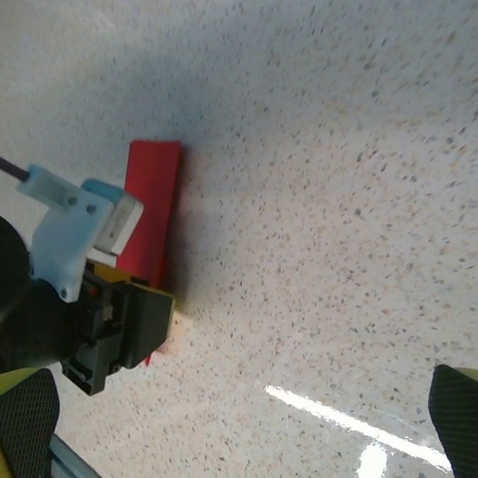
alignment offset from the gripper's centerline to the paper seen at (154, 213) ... 3.0 inches to the left, 2.2 inches down
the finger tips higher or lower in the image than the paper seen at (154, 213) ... lower
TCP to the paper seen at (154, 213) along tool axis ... 9.8 inches
